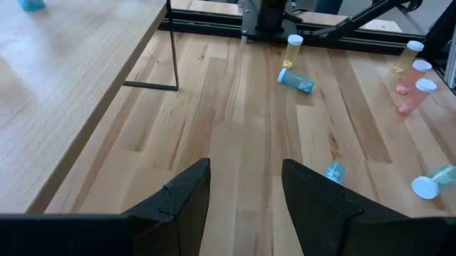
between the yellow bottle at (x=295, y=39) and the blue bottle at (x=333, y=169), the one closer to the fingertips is the blue bottle.
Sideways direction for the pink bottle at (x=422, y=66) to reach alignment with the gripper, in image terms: left.
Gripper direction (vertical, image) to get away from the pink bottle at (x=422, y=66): down.
